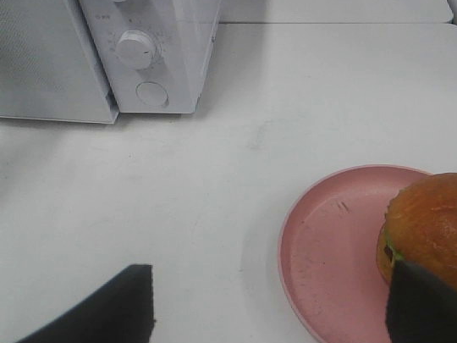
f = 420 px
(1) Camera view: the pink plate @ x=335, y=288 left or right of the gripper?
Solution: right
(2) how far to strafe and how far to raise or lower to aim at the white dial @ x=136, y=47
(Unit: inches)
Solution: 5.1 in left and 1.9 in up
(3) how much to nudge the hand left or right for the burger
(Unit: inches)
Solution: 5.0 in right
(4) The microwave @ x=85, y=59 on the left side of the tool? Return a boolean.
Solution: true
